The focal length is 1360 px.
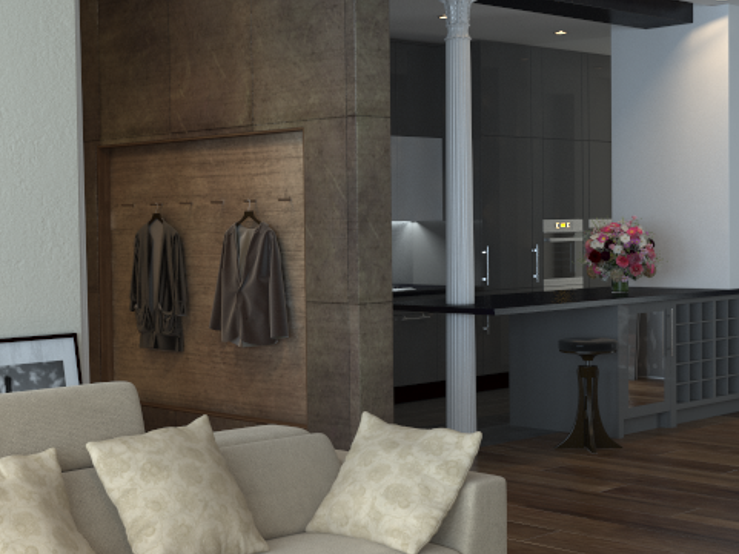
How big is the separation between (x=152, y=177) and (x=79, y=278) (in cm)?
275

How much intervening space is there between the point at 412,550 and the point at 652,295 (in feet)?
17.7

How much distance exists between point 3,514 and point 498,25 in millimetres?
7825

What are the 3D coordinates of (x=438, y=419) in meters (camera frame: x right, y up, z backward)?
(0.50, -1.05, -10.11)

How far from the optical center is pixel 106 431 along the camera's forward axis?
4317 millimetres

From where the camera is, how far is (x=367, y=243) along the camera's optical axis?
7357 mm

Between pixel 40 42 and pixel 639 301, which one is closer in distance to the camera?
pixel 40 42

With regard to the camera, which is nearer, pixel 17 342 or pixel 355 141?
pixel 17 342

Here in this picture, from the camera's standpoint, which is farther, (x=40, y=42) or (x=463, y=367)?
(x=463, y=367)

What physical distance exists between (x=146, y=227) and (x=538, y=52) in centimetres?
487

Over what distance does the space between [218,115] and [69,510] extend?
4349 mm

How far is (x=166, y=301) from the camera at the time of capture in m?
8.51

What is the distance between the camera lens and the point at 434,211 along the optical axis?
11.8 m

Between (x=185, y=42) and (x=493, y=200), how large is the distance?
13.8 ft

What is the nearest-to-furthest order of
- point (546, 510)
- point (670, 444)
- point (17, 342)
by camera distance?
point (17, 342) < point (546, 510) < point (670, 444)

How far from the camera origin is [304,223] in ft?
24.9

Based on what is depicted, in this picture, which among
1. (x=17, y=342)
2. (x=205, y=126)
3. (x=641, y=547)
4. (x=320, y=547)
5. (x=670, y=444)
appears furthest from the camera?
(x=670, y=444)

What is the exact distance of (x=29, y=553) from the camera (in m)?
3.72

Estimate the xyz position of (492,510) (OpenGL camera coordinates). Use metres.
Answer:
(0.41, -0.78, -4.63)

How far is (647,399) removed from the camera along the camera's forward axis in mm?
9466

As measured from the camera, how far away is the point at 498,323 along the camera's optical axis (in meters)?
11.8

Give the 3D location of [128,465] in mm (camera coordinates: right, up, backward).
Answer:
(-746, -585, -4171)

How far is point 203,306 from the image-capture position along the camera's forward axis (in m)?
8.38
